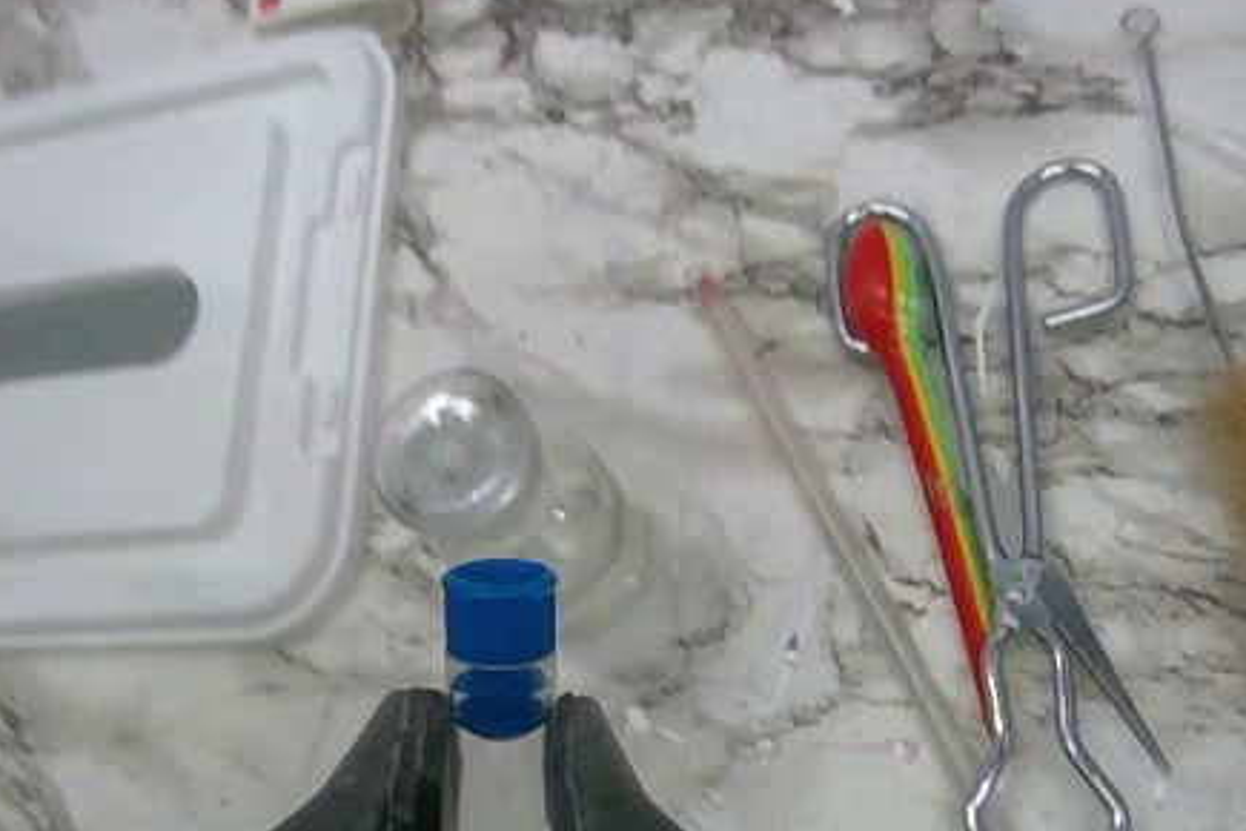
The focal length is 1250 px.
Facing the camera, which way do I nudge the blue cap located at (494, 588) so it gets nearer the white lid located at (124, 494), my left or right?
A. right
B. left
A
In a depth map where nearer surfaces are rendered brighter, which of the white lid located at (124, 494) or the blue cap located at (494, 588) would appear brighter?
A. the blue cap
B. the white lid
A
